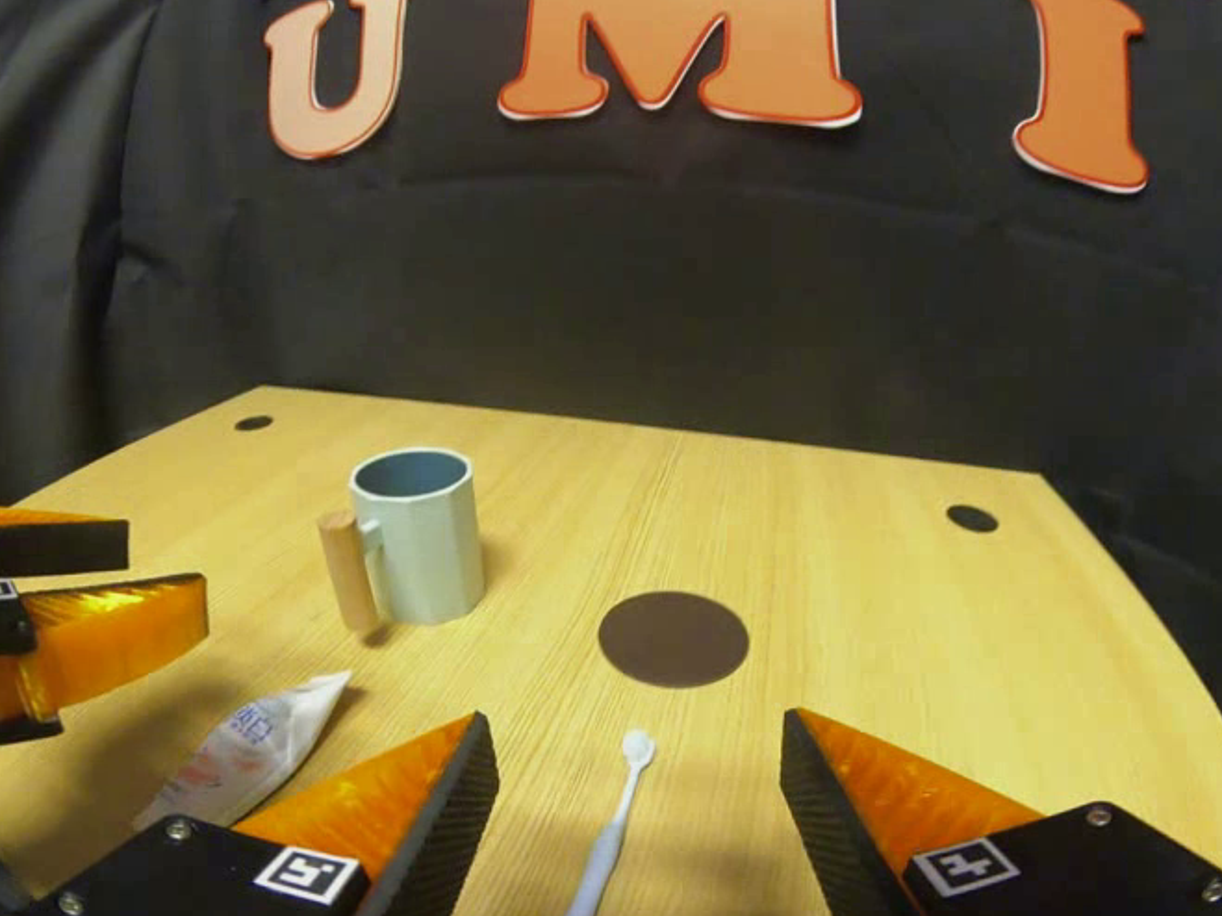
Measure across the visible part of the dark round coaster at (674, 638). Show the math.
Real span ≈ 8.9 cm
Opposite edges: (599, 640), (748, 640)
Span in pixels = 748 - 599 = 149 px
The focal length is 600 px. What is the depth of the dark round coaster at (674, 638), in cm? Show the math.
Depth = focal length * real span / span in pixels = 600 * 8.9 / 149 = 35.8 cm
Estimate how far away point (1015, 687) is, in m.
0.279
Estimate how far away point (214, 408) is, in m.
0.719
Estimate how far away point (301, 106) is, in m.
0.563
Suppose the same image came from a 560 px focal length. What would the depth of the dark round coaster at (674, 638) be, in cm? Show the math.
Depth = focal length * real span / span in pixels = 560 * 8.9 / 149 = 33.4 cm
